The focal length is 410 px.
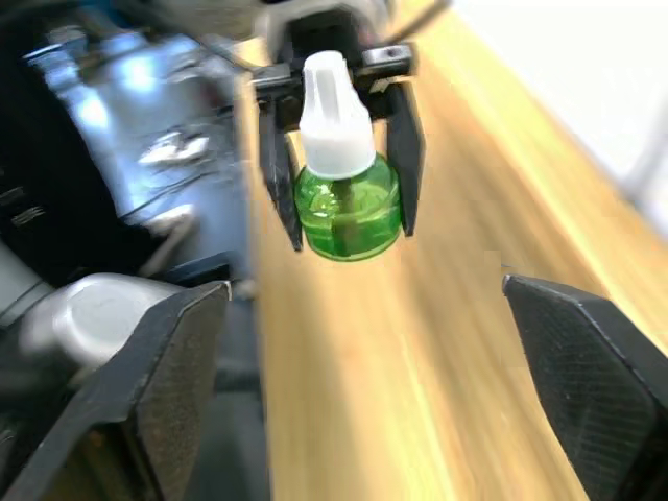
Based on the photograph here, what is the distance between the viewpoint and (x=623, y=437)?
0.204 ft

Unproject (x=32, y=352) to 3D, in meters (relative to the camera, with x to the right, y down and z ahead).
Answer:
(-0.249, 0.086, 0.331)

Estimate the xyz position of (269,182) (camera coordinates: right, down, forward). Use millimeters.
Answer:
(-26, -26, 163)

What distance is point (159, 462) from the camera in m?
0.062

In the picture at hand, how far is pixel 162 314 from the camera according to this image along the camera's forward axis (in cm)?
7.6

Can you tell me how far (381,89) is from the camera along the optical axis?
0.630ft

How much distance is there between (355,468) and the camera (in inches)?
10.15

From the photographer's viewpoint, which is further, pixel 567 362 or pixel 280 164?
pixel 280 164

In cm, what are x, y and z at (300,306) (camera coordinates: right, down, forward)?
(-2.8, 4.8, 33.7)

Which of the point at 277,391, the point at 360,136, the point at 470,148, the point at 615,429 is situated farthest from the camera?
the point at 470,148

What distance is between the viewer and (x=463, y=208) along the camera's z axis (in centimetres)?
36.7

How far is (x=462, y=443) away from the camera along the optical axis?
25.4 centimetres

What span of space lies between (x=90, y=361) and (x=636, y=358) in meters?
0.368

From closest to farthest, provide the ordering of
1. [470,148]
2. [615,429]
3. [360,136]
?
1. [615,429]
2. [360,136]
3. [470,148]

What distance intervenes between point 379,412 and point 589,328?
228 millimetres

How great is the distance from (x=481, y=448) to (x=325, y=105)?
227 millimetres

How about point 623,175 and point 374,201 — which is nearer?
point 374,201

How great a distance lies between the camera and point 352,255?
0.164 metres

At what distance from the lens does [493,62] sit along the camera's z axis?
0.495 m

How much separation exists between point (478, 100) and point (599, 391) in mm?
448

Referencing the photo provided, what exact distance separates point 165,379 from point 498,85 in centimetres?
50.1

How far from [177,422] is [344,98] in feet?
0.353

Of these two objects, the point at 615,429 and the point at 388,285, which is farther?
the point at 388,285
